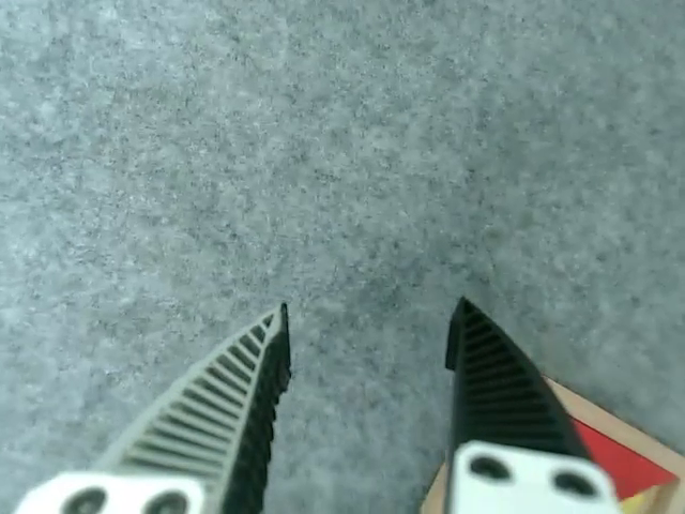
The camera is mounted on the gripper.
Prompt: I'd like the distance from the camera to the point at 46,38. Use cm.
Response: 18.9 centimetres

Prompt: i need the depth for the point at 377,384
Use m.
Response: 0.214 metres

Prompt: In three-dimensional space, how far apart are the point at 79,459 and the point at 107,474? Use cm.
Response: 14.1 centimetres

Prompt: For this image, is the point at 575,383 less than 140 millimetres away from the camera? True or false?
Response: False

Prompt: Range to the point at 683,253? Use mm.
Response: 245 millimetres

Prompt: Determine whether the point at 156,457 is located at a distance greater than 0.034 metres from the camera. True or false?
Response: True

